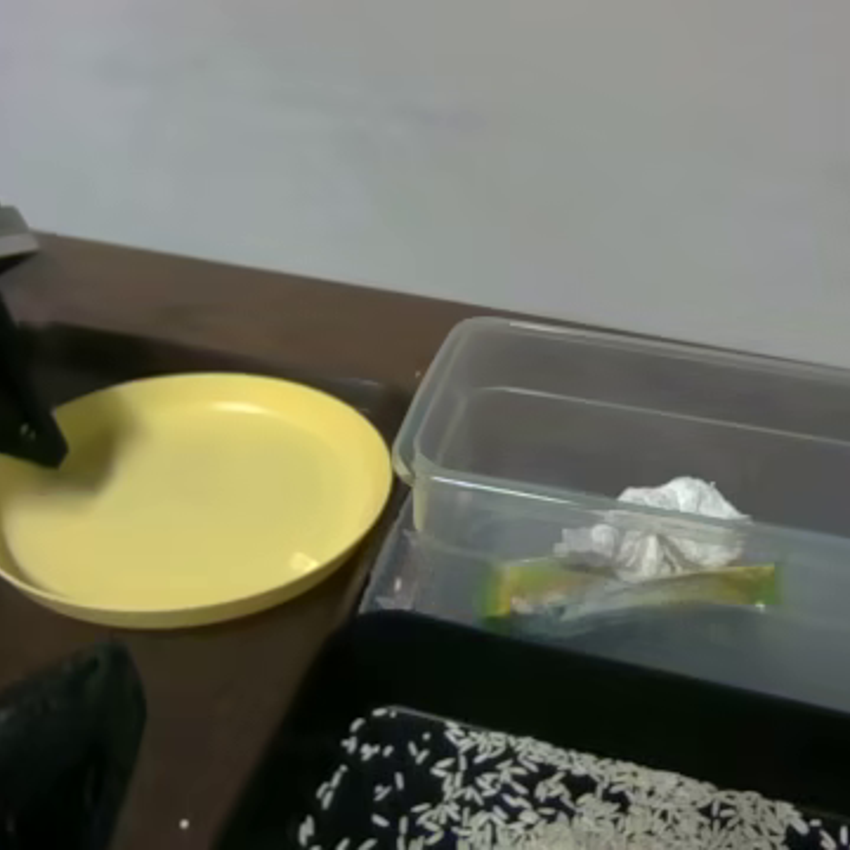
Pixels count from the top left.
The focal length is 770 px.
From the fingertips, the distance to the pale yellow plate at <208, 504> comes to 30.5 cm.
In the wrist camera image, the vertical offset of the black tray at <763, 744> from the gripper's pointing line is 12.8 cm down.
The lateral move that lines the hand up with the black tray at <763, 744> is 8.4 cm right.
